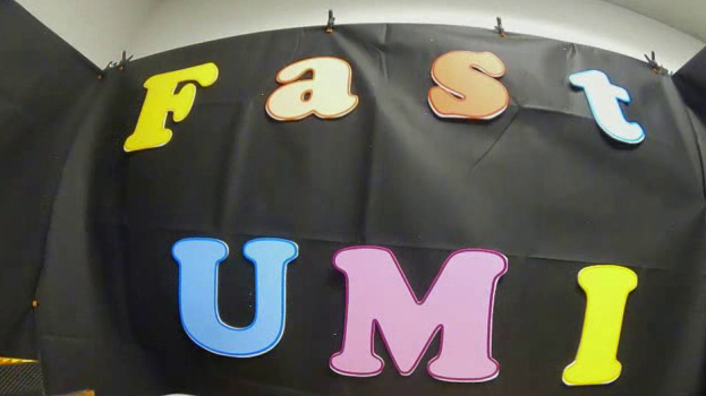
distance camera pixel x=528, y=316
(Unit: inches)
24.4
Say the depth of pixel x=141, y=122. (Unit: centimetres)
91.4
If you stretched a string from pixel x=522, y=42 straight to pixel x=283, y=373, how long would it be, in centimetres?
113.9
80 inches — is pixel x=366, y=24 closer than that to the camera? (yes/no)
yes
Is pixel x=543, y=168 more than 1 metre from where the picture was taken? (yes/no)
no
